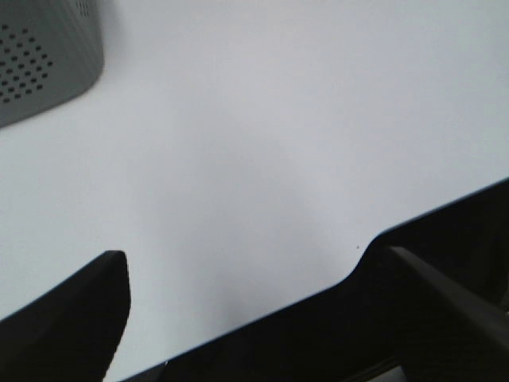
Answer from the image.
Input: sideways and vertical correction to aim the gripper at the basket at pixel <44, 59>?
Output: I'd say 0.18 meters to the left and 0.04 meters up.
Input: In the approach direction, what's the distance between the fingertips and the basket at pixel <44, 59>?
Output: Looks like 0.26 meters.
